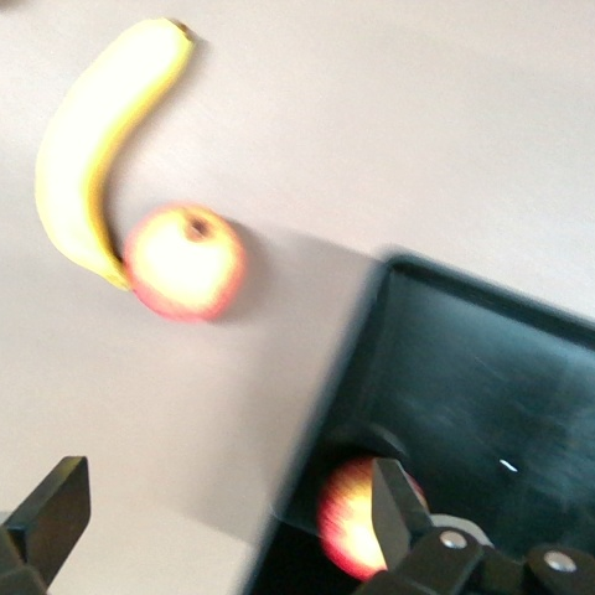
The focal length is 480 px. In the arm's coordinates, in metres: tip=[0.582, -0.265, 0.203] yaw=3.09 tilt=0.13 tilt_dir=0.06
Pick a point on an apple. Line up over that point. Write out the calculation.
Apple: at (184, 253)
Going straight down, the gripper lands at: (282, 356)
Gap right in the picture ≈ -0.053 m
Gap up in the picture ≈ 0.079 m
Picture right, in the arm's axes = (cos(yaw), sin(yaw)) = (cos(3.09), sin(3.09)) = (-0.999, 0.052)
Picture up, in the arm's axes = (-sin(yaw), cos(yaw)) = (-0.052, -0.999)
Move = gap right × picture right + gap up × picture up = -0.053 × (-0.999, 0.052) + 0.079 × (-0.052, -0.999) = (0.049, -0.082) m
New position = tip + move = (0.582, -0.265) + (0.049, -0.082) = (0.631, -0.347) m
Length of the move = √(0.049² + (-0.082)²) = 0.096 m
Lined up to begin with (within 0.02 m)? 0.096 ≥ 0.02, so no
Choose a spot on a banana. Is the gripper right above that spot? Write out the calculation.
Banana: at (145, 61)
Going straight down, the gripper lands at: (282, 356)
Gap right in the picture ≈ -0.086 m
Gap up in the picture ≈ 0.209 m
Picture right, in the arm's axes = (cos(yaw), sin(yaw)) = (cos(3.09), sin(3.09)) = (-0.999, 0.052)
Picture up, in the arm's axes = (-sin(yaw), cos(yaw)) = (-0.052, -0.999)
Move = gap right × picture right + gap up × picture up = -0.086 × (-0.999, 0.052) + 0.209 × (-0.052, -0.999) = (0.075, -0.213) m
New position = tip + move = (0.582, -0.265) + (0.075, -0.213) = (0.657, -0.478) m
Length of the move = √(0.075² + (-0.213)²) = 0.226 m
Lined up (within 0.02 m)? 0.226 ≥ 0.02, so no
